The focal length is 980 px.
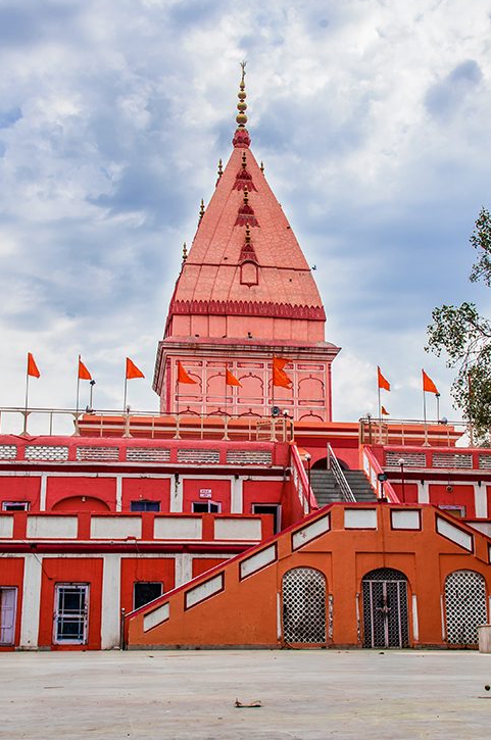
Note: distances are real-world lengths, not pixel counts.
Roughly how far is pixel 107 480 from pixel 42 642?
26.3 feet

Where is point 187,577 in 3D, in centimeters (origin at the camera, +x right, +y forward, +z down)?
(-163, 2729, 579)

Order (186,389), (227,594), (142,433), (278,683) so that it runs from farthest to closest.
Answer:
(186,389) → (142,433) → (227,594) → (278,683)

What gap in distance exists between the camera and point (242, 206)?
177ft

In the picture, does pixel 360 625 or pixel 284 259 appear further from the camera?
pixel 284 259

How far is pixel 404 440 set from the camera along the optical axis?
41034 millimetres

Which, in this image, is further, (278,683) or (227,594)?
(227,594)

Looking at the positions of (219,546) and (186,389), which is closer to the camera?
(219,546)

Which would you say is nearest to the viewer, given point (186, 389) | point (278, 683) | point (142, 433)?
point (278, 683)

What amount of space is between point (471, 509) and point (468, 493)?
590 mm

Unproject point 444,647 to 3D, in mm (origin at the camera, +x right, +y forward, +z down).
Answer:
(5067, 24899, 7068)

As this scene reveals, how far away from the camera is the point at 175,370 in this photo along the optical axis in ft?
158

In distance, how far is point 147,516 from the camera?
27.5m

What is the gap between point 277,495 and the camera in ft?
112

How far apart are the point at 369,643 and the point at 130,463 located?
38.1 ft

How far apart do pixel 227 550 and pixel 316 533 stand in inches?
131

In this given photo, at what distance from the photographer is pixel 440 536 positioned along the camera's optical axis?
2588 cm

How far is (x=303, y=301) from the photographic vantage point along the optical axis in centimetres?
5129

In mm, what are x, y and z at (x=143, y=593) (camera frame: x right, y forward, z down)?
(-2833, 27088, 6204)

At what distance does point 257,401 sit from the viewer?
157ft

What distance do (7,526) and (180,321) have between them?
23.8 meters

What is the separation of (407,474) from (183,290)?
1993 cm

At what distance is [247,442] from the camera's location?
34.6 m
